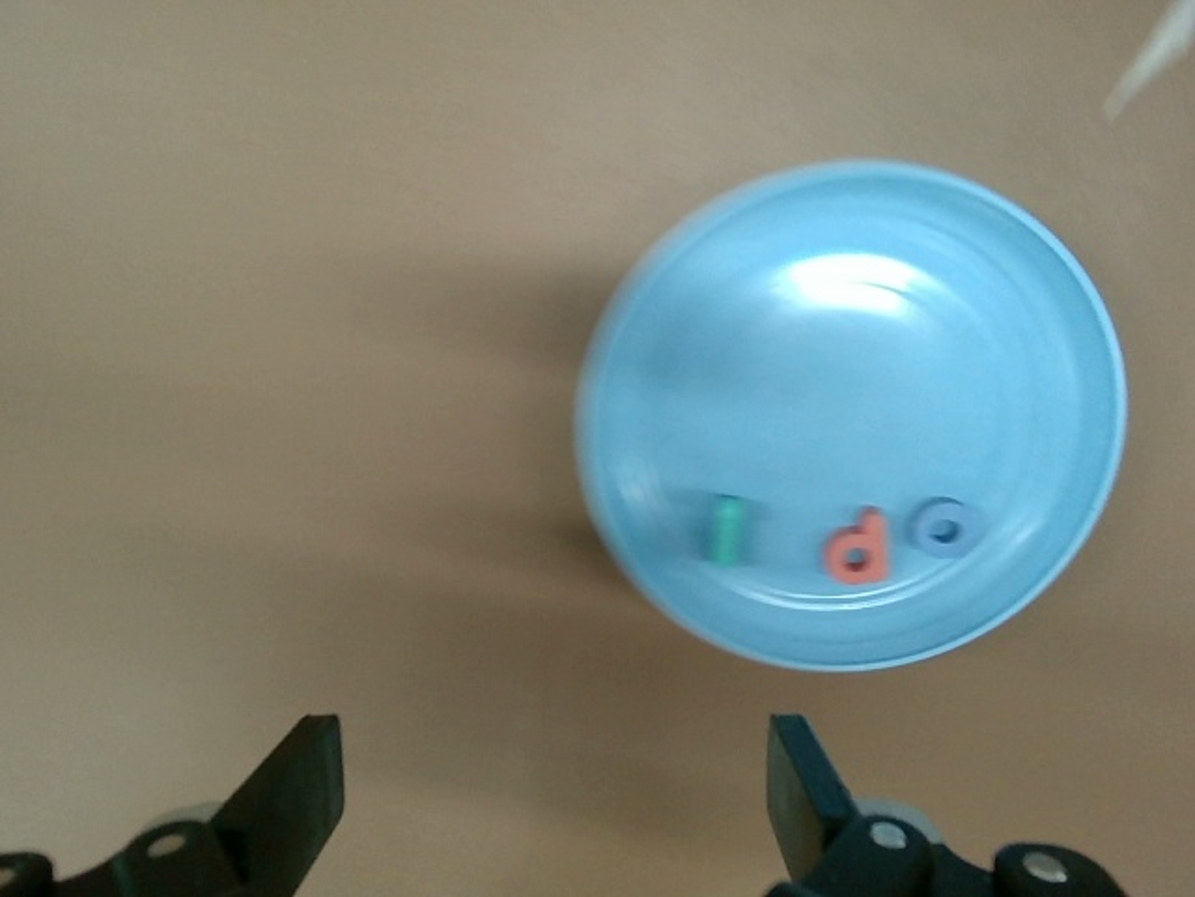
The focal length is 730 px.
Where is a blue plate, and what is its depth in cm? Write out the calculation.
Location: (1009, 281)
Opposite edges: (851, 163), (851, 669)
Span in pixels = 669 - 163 = 506 px
Actual span: about 20.1 cm
Depth = focal length * actual span / span in pixels = 730 * 20.1 / 506 = 29.0 cm
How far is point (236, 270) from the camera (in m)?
0.312
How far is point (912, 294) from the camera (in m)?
0.276
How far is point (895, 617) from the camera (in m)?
0.305
